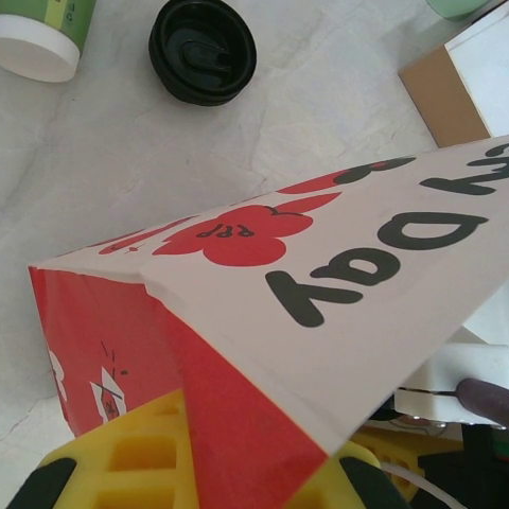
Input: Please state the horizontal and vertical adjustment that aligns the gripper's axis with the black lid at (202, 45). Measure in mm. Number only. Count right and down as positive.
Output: -2, -79
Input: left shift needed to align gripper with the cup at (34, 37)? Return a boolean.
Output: True
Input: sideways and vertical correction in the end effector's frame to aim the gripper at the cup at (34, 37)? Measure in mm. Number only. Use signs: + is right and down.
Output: -108, -82
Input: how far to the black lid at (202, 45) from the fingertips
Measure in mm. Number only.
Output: 340
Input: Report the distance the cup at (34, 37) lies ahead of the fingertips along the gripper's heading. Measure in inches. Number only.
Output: 9.1
